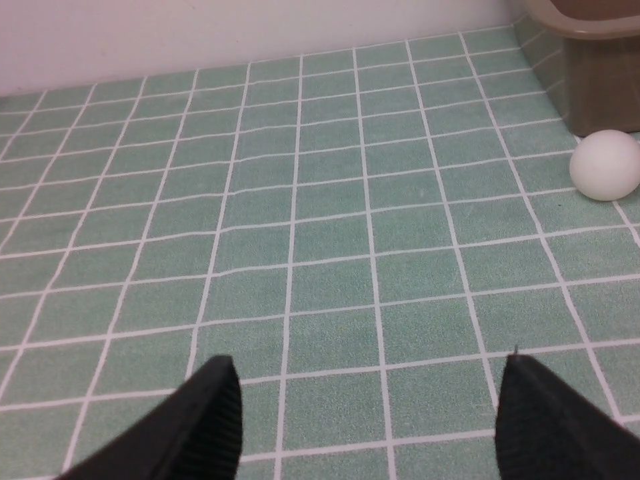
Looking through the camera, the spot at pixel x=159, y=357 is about 31 cm away.
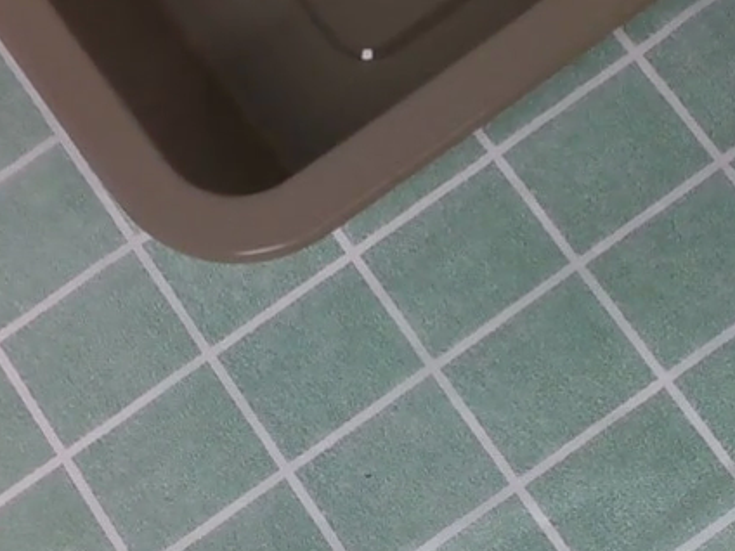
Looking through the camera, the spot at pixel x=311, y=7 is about 45 cm away.
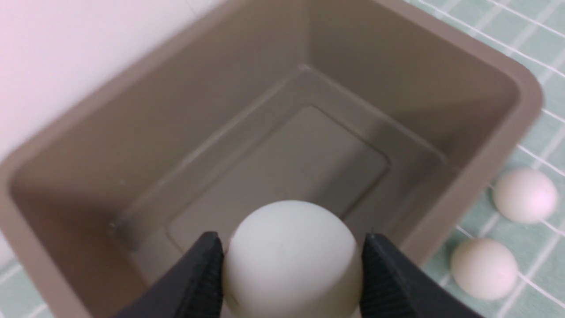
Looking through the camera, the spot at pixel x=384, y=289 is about 10 cm away.
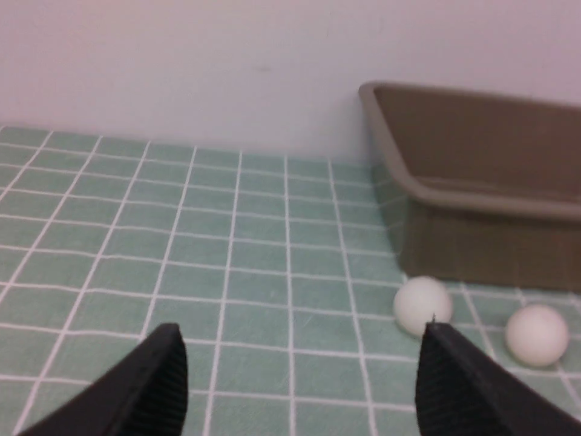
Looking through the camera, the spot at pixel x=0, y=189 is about 46 cm away.
